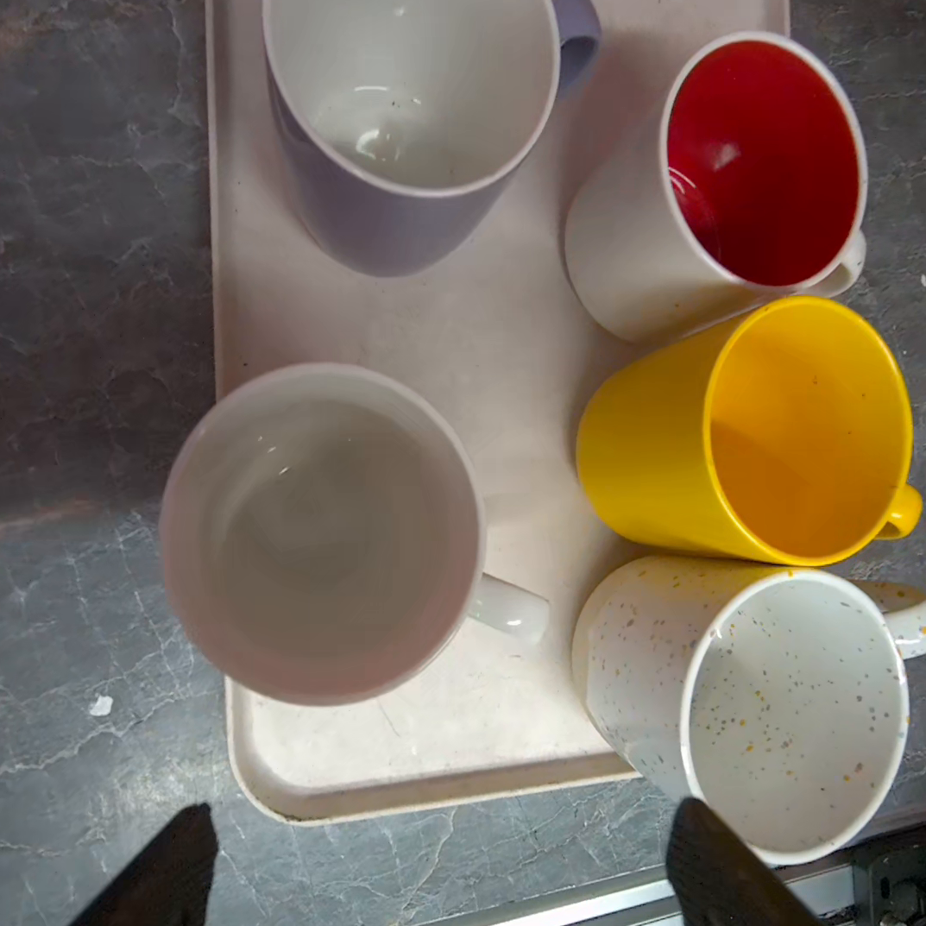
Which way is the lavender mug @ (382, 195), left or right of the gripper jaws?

left

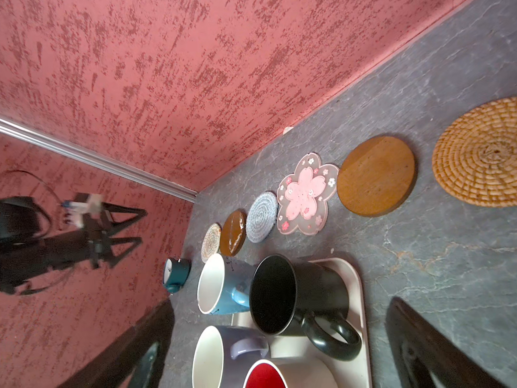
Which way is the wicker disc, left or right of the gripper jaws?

right

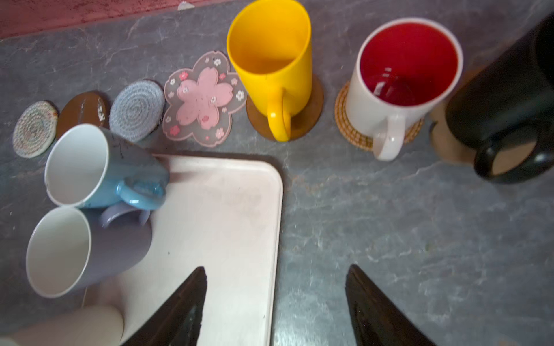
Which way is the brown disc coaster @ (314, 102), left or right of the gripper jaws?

right

